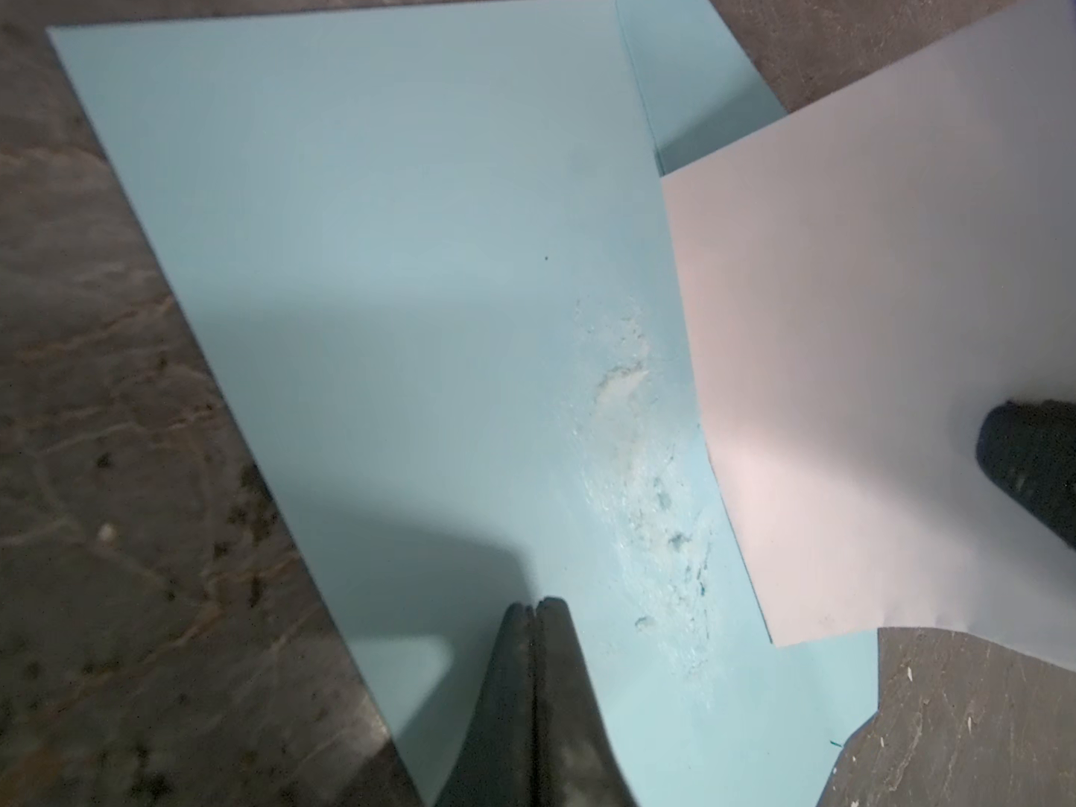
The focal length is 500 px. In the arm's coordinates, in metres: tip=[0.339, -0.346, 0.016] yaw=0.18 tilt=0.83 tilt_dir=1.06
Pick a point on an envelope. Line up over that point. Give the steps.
Envelope: pixel (402, 276)
Where the gripper would land: (520, 632)
Offset right in the image ≈ -0.026 m
Offset up in the image ≈ 0.062 m
Image right, in the arm's axes = (cos(yaw), sin(yaw)) = (cos(0.18), sin(0.18)) = (0.984, 0.179)
Image up, in the arm's axes = (-sin(yaw), cos(yaw)) = (-0.179, 0.984)
Move = offset right × image right + offset up × image up = -0.026 × (0.984, 0.179) + 0.062 × (-0.179, 0.984) = (-0.037, 0.056) m
New position = tip + move = (0.339, -0.346) + (-0.037, 0.056) = (0.302, -0.290) m
Distance to move = √((-0.037)² + 0.056²) = 0.067 m
Lined up before the move (within 0.02 m)? 0.067 ≥ 0.02, so no
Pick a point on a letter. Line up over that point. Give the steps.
Letter: pixel (907, 314)
Where the gripper would land: (520, 632)
Offset right in the image ≈ 0.064 m
Offset up in the image ≈ 0.058 m
Image right, in the arm's axes = (cos(yaw), sin(yaw)) = (cos(0.18), sin(0.18)) = (0.984, 0.179)
Image up, in the arm's axes = (-sin(yaw), cos(yaw)) = (-0.179, 0.984)
Move = offset right × image right + offset up × image up = 0.064 × (0.984, 0.179) + 0.058 × (-0.179, 0.984) = (0.053, 0.069) m
New position = tip + move = (0.339, -0.346) + (0.053, 0.069) = (0.392, -0.277) m
Distance to move = √(0.053² + 0.069²) = 0.087 m
Lined up before the move (within 0.02 m)? 0.087 ≥ 0.02, so no
